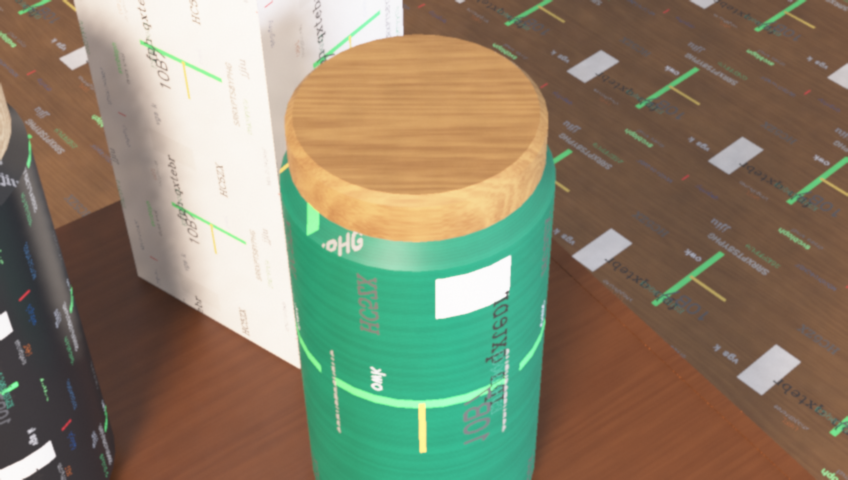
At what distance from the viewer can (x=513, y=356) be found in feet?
1.176

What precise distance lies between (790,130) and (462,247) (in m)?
1.009

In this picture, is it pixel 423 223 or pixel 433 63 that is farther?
pixel 433 63

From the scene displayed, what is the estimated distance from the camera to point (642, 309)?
1117 millimetres

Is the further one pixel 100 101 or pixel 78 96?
pixel 78 96

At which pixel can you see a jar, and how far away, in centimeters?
(419, 259), 32.1 centimeters

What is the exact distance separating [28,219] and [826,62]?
1.124 meters

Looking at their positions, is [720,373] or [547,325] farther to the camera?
[720,373]

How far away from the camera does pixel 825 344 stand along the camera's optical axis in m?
1.089

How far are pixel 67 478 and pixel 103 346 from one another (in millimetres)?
79

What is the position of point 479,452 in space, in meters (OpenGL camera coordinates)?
(0.015, -0.058, -0.378)

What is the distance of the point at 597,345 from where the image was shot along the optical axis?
0.467 meters

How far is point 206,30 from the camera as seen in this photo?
37.6 cm

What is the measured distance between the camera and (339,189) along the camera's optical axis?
314 mm

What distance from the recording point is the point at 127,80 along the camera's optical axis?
1.366 ft

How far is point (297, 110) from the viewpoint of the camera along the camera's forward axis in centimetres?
33.1

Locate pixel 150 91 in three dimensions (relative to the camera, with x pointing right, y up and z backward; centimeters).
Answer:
(-8.2, 4.4, -41.2)
